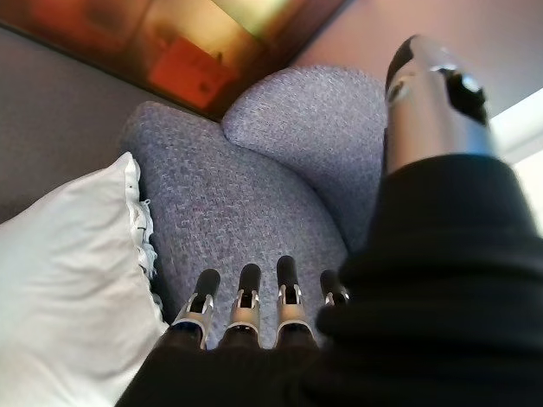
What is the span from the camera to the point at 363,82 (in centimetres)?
68.6

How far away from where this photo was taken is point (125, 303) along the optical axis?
0.343 m

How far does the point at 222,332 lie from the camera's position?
14.63 inches

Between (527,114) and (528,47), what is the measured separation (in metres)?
0.206

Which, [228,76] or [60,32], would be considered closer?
[60,32]

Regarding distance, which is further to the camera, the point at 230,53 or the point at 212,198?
the point at 230,53

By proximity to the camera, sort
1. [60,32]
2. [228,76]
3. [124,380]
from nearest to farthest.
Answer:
[124,380], [60,32], [228,76]

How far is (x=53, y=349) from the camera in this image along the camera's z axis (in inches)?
12.15

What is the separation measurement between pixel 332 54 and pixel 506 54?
593 millimetres

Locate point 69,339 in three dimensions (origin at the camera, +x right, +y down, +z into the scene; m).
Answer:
(-0.241, 0.162, 0.312)

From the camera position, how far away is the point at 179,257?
0.406 metres

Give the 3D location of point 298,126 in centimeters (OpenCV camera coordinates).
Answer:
(7.0, -19.7, 68.7)

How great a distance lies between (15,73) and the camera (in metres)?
0.742

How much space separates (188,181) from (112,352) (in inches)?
10.58

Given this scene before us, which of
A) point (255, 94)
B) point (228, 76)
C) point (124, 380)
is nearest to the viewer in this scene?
point (124, 380)

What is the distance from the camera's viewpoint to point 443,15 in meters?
0.887

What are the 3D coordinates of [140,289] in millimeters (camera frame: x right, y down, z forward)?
(-180, 119, 361)

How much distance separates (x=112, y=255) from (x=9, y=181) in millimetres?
474

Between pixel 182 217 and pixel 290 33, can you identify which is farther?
pixel 290 33

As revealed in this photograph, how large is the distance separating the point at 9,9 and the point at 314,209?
107.2cm

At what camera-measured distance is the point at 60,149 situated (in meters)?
0.733

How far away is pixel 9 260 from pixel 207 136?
1.256ft

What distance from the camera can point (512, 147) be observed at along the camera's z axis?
3.482 feet
